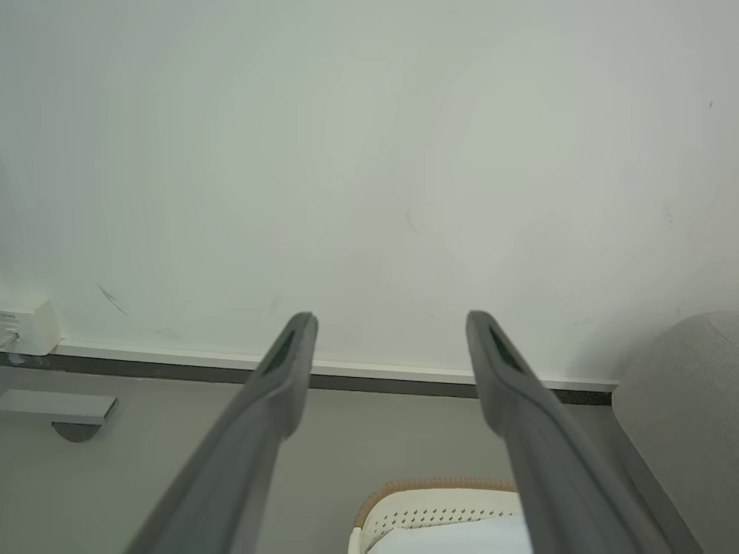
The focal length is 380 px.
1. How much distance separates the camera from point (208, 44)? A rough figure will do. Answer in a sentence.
I'd say 47cm.
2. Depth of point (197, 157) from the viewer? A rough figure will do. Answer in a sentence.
Its depth is about 53cm.
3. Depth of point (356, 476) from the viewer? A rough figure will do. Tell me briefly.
Estimated at 59cm.
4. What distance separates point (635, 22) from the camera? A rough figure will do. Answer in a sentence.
I'd estimate 46cm.
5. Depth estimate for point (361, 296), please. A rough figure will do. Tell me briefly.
64cm from the camera.
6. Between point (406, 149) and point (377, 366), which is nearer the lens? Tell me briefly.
Point (406, 149), by the look of it.
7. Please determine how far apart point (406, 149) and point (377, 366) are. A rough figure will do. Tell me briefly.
Estimated: 40cm.
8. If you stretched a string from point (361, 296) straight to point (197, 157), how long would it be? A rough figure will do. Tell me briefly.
Roughly 32cm in a straight line.
